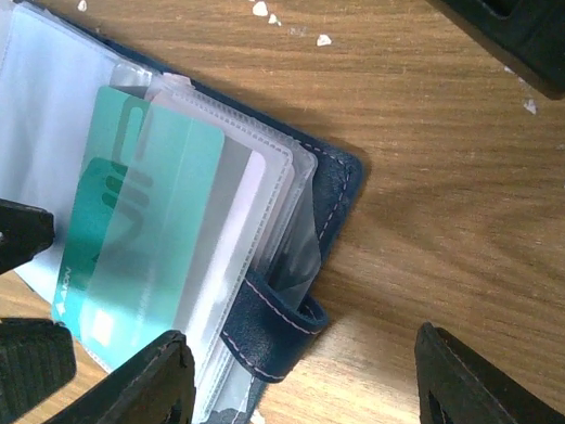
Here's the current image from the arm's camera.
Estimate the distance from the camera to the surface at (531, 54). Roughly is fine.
about 6 centimetres
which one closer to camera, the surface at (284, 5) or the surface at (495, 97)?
the surface at (495, 97)
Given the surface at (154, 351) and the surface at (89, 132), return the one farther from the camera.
the surface at (89, 132)
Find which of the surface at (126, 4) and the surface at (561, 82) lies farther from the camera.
the surface at (126, 4)
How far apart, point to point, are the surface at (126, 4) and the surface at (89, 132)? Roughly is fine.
about 5 centimetres
